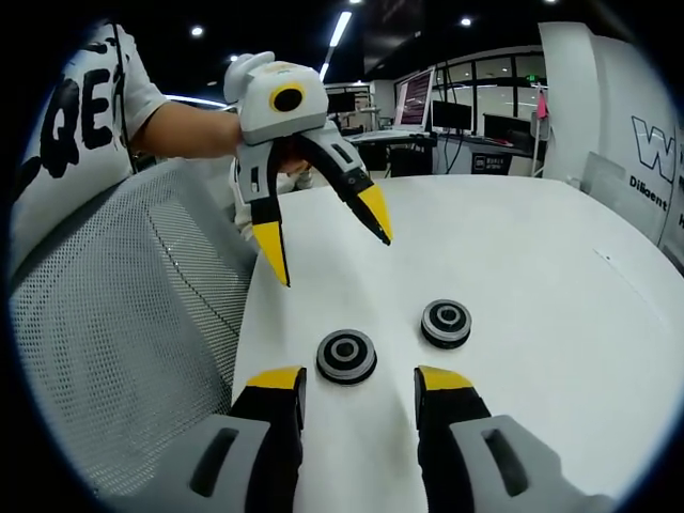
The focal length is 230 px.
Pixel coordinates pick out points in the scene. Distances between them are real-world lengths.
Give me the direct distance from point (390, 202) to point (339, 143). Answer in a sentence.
The estimated distance from point (339, 143) to point (390, 202) is 25.3 cm.
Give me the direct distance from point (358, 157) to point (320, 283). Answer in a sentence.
The estimated distance from point (320, 283) to point (358, 157) is 13.5 cm.
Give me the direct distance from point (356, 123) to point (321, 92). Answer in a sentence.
The estimated distance from point (321, 92) to point (356, 123) is 441.4 cm.
